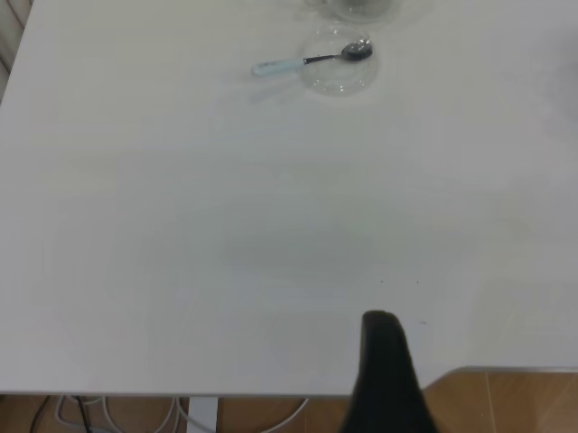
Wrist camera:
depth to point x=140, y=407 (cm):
120.4
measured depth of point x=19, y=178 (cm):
52.8
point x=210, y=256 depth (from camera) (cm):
49.3
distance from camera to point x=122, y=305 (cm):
47.3
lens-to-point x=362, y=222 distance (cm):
50.7
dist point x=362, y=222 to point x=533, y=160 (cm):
17.9
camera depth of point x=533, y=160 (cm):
53.6
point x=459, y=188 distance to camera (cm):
52.2
